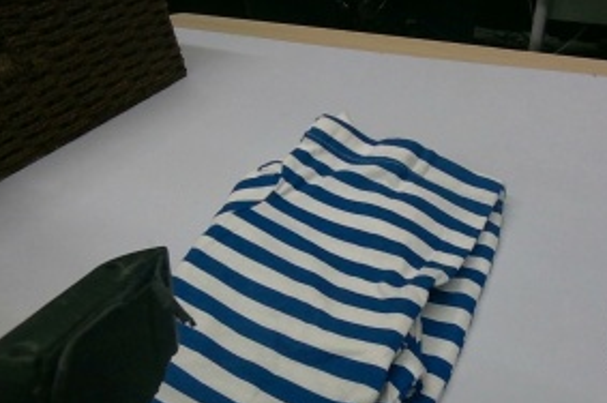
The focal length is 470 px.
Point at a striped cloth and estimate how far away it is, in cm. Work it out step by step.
Position in the image: (337, 301)
Edge pixels: (180, 266), (453, 368)
Size in the image = √((453 − 180)² + (368 − 266)²) = 291 px
Actual size ≈ 14.5 cm
Depth = focal length × actual size / size in the image = 470 × 14.5 / 291 = 23.4 cm
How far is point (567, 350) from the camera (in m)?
0.212
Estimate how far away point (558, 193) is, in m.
0.293
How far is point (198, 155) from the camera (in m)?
0.361
